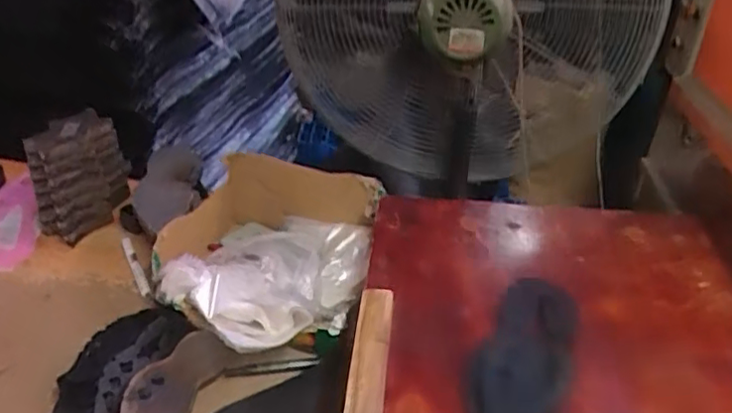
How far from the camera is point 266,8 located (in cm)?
190.6

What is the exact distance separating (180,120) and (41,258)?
1.609 feet

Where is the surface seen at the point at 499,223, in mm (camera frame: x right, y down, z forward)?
(178, 23, 837)

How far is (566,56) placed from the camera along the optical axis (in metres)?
1.082

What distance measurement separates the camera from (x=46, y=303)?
94.1 cm

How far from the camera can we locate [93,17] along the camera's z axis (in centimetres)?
129.1

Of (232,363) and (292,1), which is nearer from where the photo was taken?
(232,363)

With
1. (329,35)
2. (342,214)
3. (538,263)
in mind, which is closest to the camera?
(538,263)

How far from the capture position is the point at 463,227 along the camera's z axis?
0.812 meters

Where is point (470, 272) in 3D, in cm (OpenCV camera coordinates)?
(12.9, 8.1, 77.6)

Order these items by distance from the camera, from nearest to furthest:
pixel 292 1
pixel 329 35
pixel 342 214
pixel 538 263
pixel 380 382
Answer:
1. pixel 380 382
2. pixel 538 263
3. pixel 342 214
4. pixel 329 35
5. pixel 292 1

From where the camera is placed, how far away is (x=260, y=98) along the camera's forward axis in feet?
6.303

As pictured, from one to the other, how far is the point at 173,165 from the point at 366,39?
1.865 feet

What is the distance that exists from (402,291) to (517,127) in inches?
23.63

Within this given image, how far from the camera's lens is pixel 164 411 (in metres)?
0.717

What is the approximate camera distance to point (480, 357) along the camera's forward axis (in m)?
0.636

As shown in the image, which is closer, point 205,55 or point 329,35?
point 205,55

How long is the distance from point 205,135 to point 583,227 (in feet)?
3.984

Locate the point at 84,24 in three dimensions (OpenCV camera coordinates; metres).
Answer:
(-0.592, -0.383, 1.323)

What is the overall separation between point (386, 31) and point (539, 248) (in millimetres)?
653

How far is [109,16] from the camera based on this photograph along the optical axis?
49.63 inches

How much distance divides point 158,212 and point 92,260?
0.487 feet

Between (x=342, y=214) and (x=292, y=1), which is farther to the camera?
(x=292, y=1)
